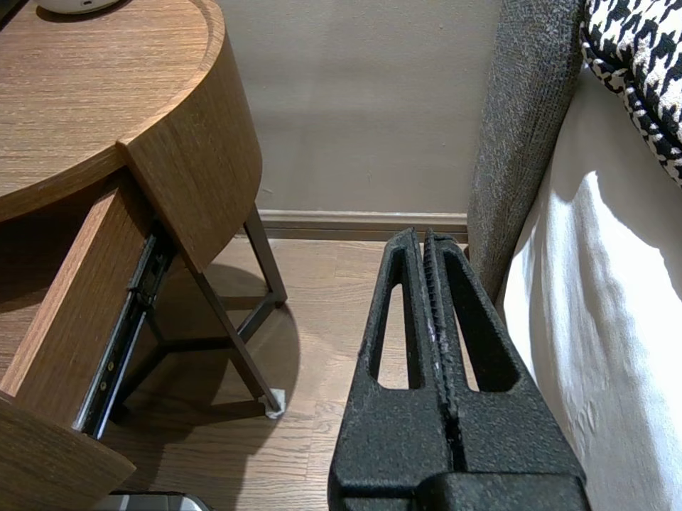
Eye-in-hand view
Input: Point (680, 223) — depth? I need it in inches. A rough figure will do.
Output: 10 inches.
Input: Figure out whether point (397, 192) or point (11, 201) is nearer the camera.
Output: Point (11, 201).
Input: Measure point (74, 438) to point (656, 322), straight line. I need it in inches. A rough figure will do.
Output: 14 inches.
